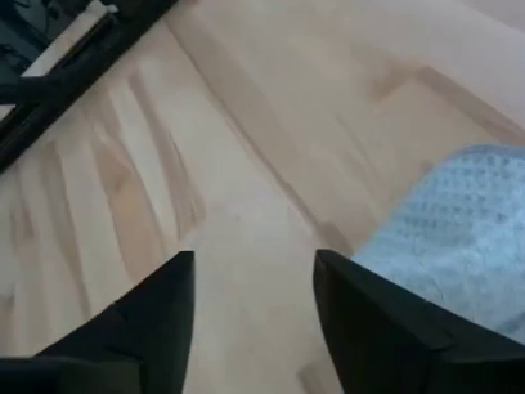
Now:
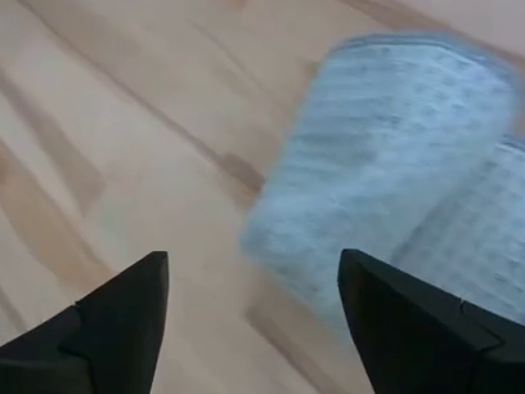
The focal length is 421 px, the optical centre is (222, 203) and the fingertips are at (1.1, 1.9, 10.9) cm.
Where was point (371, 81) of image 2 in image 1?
[484, 182]
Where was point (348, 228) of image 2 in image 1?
[431, 292]
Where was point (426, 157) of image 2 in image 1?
[524, 255]
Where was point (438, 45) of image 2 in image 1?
out of view
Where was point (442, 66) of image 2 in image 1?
out of view
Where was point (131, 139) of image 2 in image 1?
[243, 187]
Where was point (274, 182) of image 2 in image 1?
[369, 247]
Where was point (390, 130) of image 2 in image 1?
[493, 224]
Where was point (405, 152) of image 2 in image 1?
[504, 245]
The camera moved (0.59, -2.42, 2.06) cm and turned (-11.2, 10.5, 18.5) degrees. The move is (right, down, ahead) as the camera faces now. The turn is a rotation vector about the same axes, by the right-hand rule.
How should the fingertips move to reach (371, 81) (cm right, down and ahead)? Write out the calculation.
In image 1: (484, 182)
Lens distortion: small
Without the rotation = (484, 182) rotated by (11.2, -10.5, -18.5) degrees = (366, 37)
Shift in y = 37 - 81 = -44 px
Pixels from centre = 37 - 203 = -166 px
Depth = (focal length * move down - pixels from centre * move ahead) / shift = (421 * (-2.42) - (-166) * 2.06) / (-44) = (-1018.82 - (-341.96)) / (-44) = -676.86 / (-44) = 15.4 cm
Right of the camera = (x - centre x) * depth / focal length = (371 - 222) * 15.4 / 421 = 5.5 cm
Down from the camera = (y - centre y) * depth / focal length = (81 - 203) * 15.4 / 421 = -4.5 cm
From the fingertips = (right, down, depth) - fingertips = (5.5, -4.5, 15.4) - (1.1, 1.9, 10.9) = (4.4, -6.4, 4.5) cm
Between the fingers? no
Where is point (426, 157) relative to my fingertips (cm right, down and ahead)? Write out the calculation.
In image 1: (524, 255)
Lens distortion: small
Without the rotation = (524, 255) rotated by (11.2, -10.5, -18.5) degrees = (412, 94)
Shift in y = 94 - 157 = -63 px
Pixels from centre = 94 - 203 = -109 px
Depth = (focal length * move down - pixels from centre * move ahead) / shift = (421 * (-2.42) - (-109) * 2.06) / (-63) = (-1018.82 - (-224.54)) / (-63) = -794.28 / (-63) = 12.6 cm
Right of the camera = (x - centre x) * depth / focal length = (426 - 222) * 12.6 / 421 = 6.1 cm
Down from the camera = (y - centre y) * depth / focal length = (157 - 203) * 12.6 / 421 = -1.4 cm
From the fingertips = (right, down, depth) - fingertips = (6.1, -1.4, 12.6) - (1.1, 1.9, 10.9) = (5.0, -3.3, 1.7) cm
Between the fingers? no
